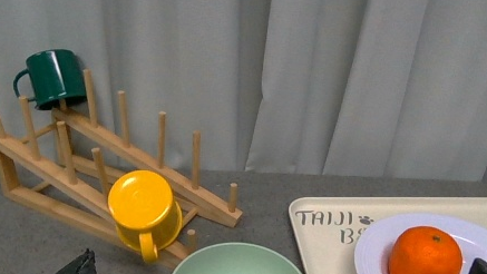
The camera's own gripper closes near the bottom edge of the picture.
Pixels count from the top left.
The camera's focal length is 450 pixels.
To be level with the orange, the gripper must still advance 283 mm.
Relative to the gripper, the orange is on the right.
